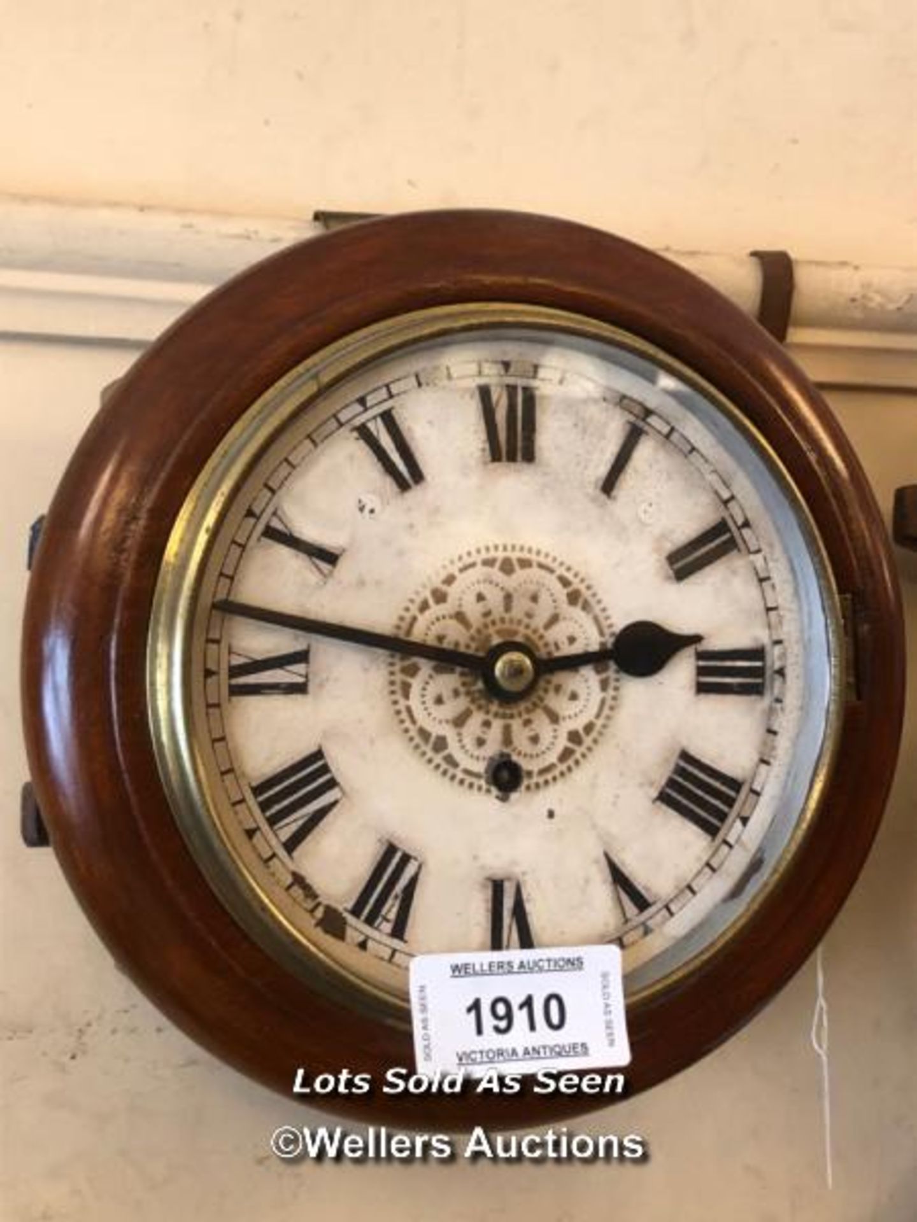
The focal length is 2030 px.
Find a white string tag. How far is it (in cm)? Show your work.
Location: (822, 1057)
Opposite edges: (819, 945), (829, 1187)
Apparent span = √((829 - 819)² + (1187 - 945)²) = 242 px
True span ≈ 9.5 cm
Depth = focal length × true span / apparent span = 2030 × 9.5 / 242 = 79.7 cm
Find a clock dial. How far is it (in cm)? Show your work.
Location: (493, 654)
Opposite edges: (160, 751), (821, 556)
Apparent span = √((821 - 160)² + (751 - 556)²) = 689 px
True span ≈ 22.4 cm
Depth = focal length × true span / apparent span = 2030 × 22.4 / 689 = 66.0 cm
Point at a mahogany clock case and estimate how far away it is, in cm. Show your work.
Location: (125, 578)
Opposite edges: (74, 886), (770, 344)
Apparent span = √((770 - 74)² + (886 - 344)²) = 882 px
True span ≈ 28.1 cm
Depth = focal length × true span / apparent span = 2030 × 28.1 / 882 = 64.7 cm
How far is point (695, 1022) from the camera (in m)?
0.67
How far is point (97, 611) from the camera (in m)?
0.63
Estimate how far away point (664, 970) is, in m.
0.67
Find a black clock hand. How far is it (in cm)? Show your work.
Location: (353, 636)
Opposite edges: (214, 604), (483, 665)
Apparent span = √((483 - 214)² + (665 - 604)²) = 276 px
True span ≈ 8.8 cm
Depth = focal length × true span / apparent span = 2030 × 8.8 / 276 = 64.7 cm
